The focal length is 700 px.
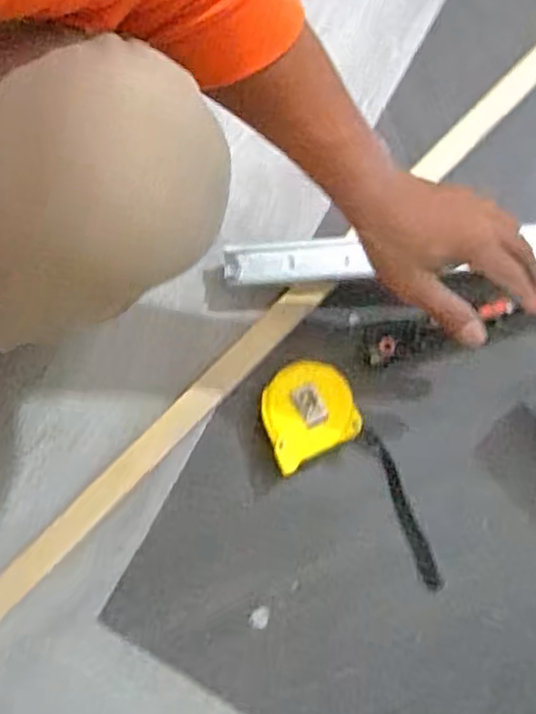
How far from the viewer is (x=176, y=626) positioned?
61.8 cm

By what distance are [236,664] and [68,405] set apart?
25.1 cm

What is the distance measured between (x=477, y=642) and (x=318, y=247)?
0.347 m

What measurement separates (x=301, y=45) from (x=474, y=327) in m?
0.237

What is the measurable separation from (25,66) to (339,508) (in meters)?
0.448

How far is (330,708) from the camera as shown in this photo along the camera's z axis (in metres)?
0.605

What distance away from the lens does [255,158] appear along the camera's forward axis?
686mm

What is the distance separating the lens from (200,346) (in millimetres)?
651

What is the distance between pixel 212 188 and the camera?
0.352m

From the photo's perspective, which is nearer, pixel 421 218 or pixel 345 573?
pixel 421 218

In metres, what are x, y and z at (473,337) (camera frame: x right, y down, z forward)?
(0.149, -0.018, 0.513)

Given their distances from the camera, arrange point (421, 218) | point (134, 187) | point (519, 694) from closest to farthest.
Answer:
point (134, 187) → point (421, 218) → point (519, 694)

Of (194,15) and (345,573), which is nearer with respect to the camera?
(194,15)

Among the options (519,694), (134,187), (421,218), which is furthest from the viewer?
(519,694)

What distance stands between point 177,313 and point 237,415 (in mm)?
107

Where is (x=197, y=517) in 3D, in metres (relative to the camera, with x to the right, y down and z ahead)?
(-0.060, 0.130, 0.640)

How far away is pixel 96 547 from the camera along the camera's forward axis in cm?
62.7

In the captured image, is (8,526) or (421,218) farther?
(8,526)

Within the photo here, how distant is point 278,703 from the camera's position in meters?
0.602

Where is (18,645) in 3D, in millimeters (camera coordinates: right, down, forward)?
(-200, 222, 620)

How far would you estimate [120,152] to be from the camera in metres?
0.337

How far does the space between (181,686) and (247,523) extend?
12.7 centimetres

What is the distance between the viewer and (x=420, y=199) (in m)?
0.471
